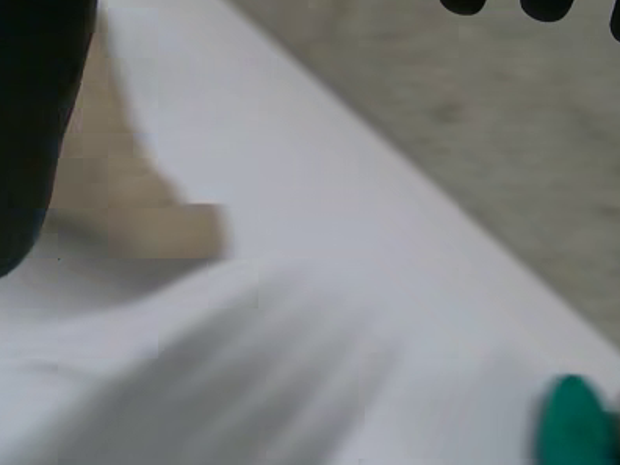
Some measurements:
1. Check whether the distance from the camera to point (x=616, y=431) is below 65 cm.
yes
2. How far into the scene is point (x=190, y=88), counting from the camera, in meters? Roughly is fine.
0.53
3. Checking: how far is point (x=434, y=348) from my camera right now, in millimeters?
474
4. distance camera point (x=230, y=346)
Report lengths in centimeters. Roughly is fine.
38
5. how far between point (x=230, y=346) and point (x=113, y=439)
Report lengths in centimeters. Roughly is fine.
9
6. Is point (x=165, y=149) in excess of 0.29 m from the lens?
yes
